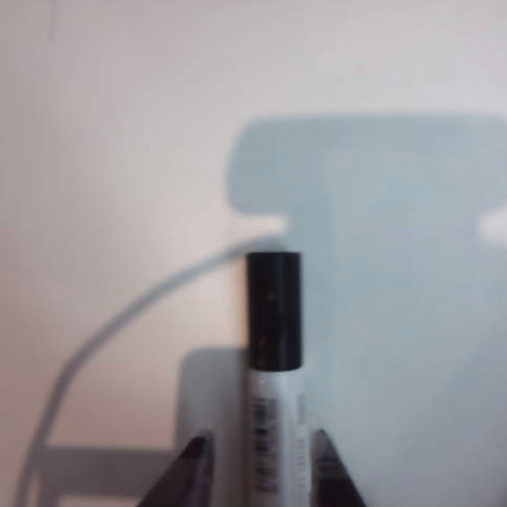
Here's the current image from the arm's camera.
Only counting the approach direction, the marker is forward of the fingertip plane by 0.03 metres.
